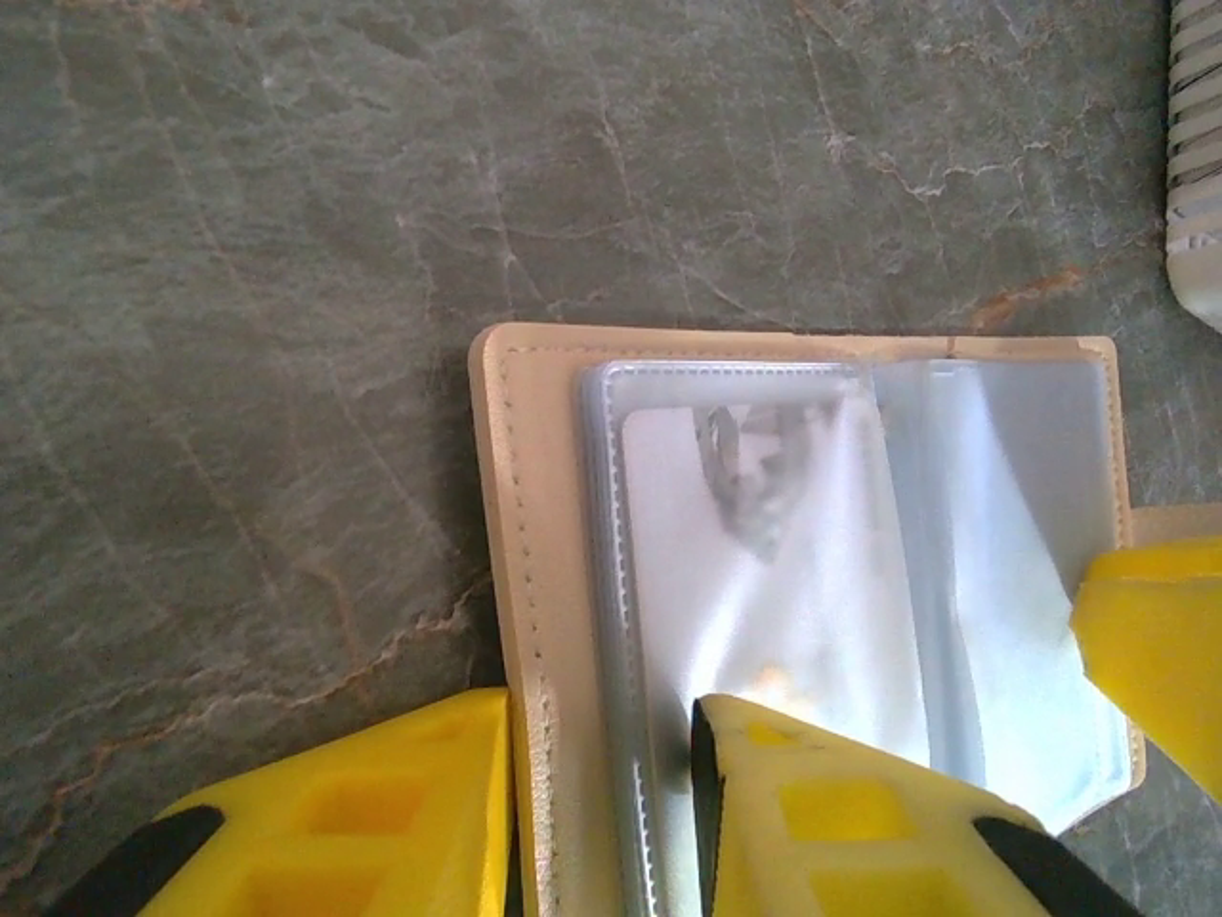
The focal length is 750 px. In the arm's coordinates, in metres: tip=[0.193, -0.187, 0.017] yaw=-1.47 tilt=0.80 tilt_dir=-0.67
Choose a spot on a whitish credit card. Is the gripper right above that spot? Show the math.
Whitish credit card: at (745, 554)
Where the gripper would land: (611, 738)
Gap right in the image ≈ 0.020 m
Gap up in the image ≈ 0.022 m
Image right, in the arm's axes = (cos(yaw), sin(yaw)) = (cos(-1.47), sin(-1.47)) = (0.101, -0.995)
Image up, in the arm's axes = (-sin(yaw), cos(yaw)) = (0.995, 0.101)
Move = gap right × image right + gap up × image up = 0.020 × (0.101, -0.995) + 0.022 × (0.995, 0.101) = (0.024, -0.018) m
Goal = tip + move = (0.193, -0.187) + (0.024, -0.018) = (0.217, -0.205) m
Distance to move = √(0.024² + (-0.018)²) = 0.030 m
Lined up (within 0.02 m)? 0.030 ≥ 0.02, so no
